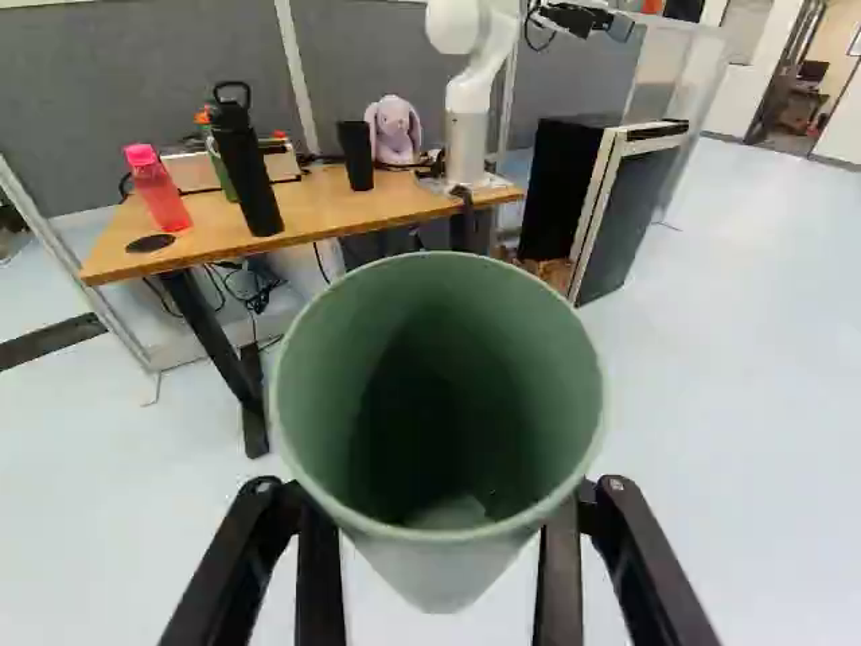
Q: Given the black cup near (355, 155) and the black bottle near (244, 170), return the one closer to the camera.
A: the black bottle
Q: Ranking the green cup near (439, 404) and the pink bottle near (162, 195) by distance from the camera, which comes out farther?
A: That's the pink bottle.
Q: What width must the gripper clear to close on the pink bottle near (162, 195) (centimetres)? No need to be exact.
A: I'd say 7 centimetres.
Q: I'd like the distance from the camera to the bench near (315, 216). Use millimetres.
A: Approximately 796 millimetres.
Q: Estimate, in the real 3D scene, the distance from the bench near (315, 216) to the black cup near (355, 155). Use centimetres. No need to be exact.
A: Roughly 23 centimetres.
